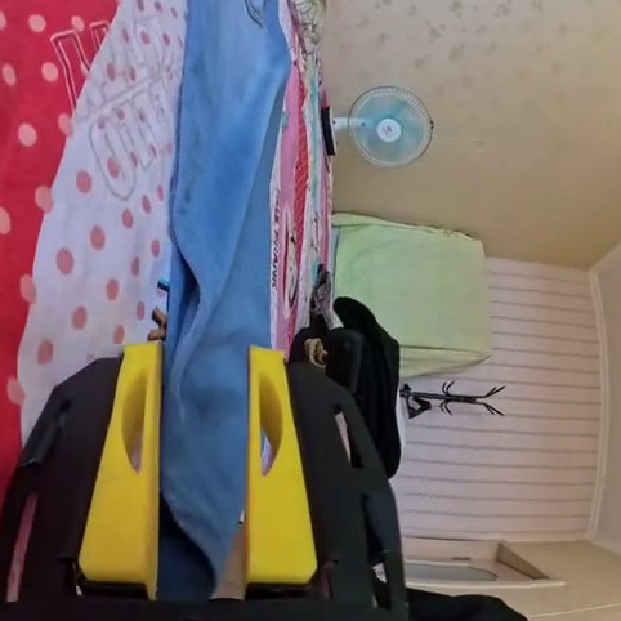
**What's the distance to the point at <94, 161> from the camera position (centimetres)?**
Around 12.3 cm

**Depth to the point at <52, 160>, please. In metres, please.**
Around 0.100 m

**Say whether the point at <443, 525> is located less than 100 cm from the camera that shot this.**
No

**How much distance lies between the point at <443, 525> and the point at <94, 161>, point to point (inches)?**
Around 115.6 in

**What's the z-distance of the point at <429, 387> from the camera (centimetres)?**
Around 270.0 cm

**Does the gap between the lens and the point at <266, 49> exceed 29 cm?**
Yes

